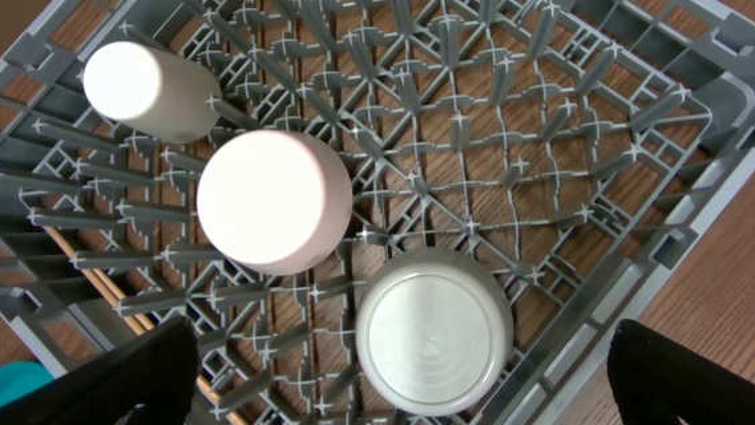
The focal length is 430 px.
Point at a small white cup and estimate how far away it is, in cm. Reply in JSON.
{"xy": [149, 88], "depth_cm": 30.6}
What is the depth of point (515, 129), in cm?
38.1
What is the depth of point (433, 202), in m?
0.374
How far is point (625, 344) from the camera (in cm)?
8.8
